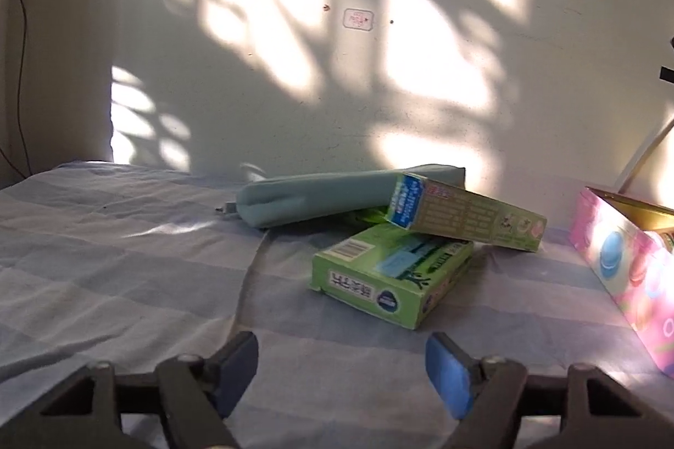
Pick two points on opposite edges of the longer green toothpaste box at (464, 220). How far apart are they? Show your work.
Actual size ≈ 4.0 cm
Opposite edges: (459, 239), (473, 192)
Size in pixels = √((473 − 459)² + (239 − 192)²) = 49 px
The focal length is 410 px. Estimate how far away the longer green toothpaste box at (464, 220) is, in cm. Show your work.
Distance from the camera = focal length × actual size ÷ size in pixels = 410 × 4.0 ÷ 49 = 33.5 cm
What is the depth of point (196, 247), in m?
0.32
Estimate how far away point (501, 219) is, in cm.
34.8
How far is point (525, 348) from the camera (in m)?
0.24
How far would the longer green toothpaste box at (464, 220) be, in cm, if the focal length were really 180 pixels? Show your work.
Distance from the camera = focal length × actual size ÷ size in pixels = 180 × 4.0 ÷ 49 = 14.7 cm
